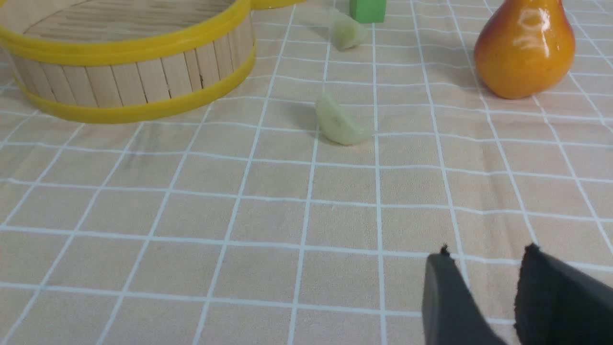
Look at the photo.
- Need the closer of pixel (372, 255) and pixel (582, 133) to the camera.
- Pixel (372, 255).
- Taking depth into account, what's the distance between pixel (309, 247) and pixel (582, 133)?
- 10.1 in.
- In this picture, how far from the camera is pixel (361, 215)?
- 11.6 in.
- Is pixel (70, 76) nearer to the camera than pixel (501, 231), or the other way round?
- Pixel (501, 231).
- Pixel (309, 247) or pixel (451, 124), which one's closer?
- Pixel (309, 247).
- How much distance lies between pixel (451, 124) and pixel (70, 76), point to point?
- 12.2 in.
